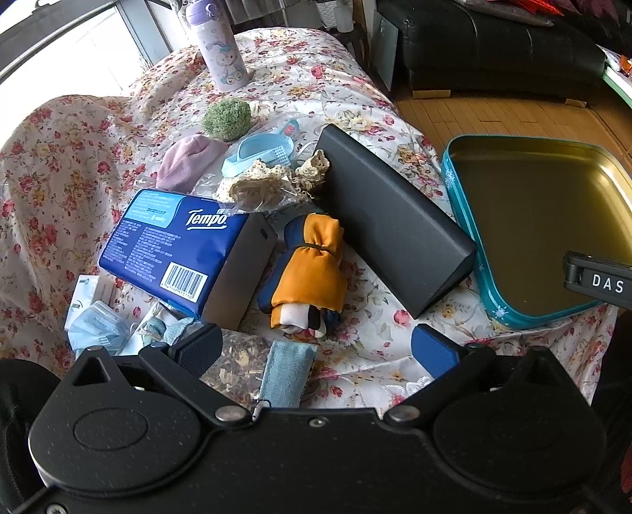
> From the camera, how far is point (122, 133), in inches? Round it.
16
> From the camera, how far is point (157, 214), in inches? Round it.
9
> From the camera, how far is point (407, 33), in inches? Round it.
28
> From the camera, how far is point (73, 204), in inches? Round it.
13
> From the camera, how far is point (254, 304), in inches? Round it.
10
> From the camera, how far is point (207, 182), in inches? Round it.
11
